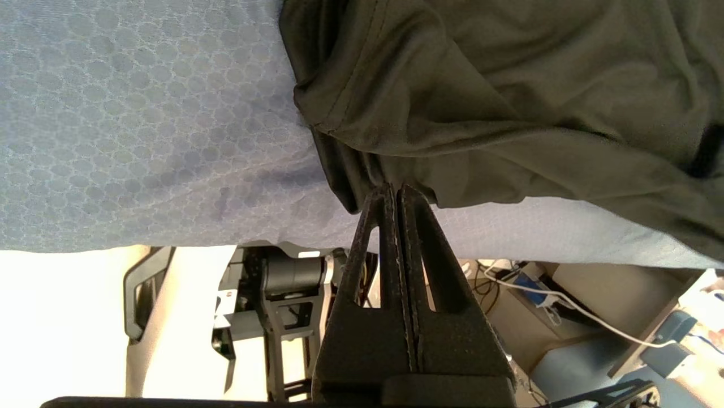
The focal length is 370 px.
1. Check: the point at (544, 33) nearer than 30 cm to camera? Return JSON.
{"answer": true}
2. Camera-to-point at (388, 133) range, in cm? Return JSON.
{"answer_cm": 16.3}
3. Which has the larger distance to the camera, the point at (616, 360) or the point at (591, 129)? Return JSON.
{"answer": "point at (616, 360)"}
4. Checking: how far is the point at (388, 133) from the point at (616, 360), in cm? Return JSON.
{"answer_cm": 149.0}
